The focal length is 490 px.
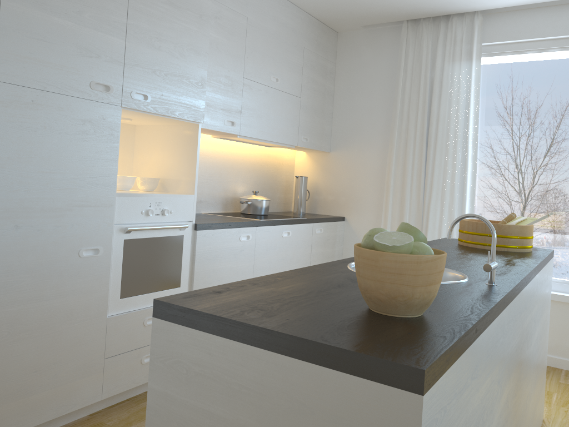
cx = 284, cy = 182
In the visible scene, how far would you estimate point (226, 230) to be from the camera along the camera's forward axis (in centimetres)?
316

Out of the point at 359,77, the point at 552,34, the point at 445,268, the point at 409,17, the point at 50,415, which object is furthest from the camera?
the point at 359,77

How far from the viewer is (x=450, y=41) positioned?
4.08 meters

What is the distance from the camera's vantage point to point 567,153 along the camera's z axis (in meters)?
3.73

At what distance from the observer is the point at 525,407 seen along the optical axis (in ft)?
6.42

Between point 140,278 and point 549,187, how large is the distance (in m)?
3.08

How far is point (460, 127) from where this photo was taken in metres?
3.99

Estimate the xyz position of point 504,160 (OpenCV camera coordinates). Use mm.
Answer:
(1771, -178, 3963)

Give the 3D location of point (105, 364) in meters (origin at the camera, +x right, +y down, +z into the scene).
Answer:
(-0.88, 0.90, 2.43)

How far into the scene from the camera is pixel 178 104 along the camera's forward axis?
108 inches

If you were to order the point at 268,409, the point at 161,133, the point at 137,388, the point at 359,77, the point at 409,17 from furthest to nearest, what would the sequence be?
the point at 359,77
the point at 409,17
the point at 161,133
the point at 137,388
the point at 268,409

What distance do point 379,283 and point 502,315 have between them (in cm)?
52

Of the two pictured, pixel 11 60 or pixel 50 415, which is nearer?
pixel 11 60

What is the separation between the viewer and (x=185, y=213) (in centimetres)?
287

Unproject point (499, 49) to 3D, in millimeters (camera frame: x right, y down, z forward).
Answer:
(1743, -1074, 3981)

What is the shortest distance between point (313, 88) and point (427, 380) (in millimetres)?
3804

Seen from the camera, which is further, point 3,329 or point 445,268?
point 3,329

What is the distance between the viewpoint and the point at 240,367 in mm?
944

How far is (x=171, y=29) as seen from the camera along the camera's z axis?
2.67 meters

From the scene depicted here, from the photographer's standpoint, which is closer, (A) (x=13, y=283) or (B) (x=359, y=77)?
(A) (x=13, y=283)

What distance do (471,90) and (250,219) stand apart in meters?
2.07

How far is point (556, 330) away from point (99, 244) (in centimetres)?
327

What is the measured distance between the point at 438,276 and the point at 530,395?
1.48 meters
